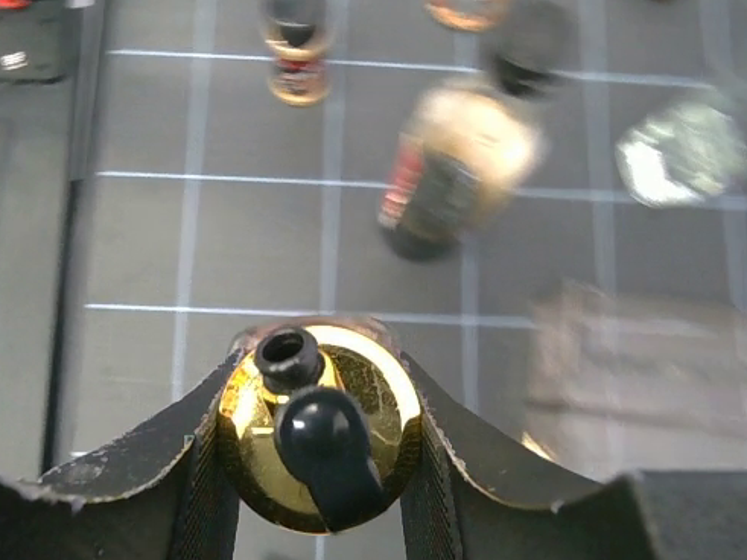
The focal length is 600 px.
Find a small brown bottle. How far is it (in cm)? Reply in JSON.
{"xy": [294, 3], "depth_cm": 37.6}
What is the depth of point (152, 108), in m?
0.473
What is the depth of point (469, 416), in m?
0.101
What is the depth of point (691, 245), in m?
0.469
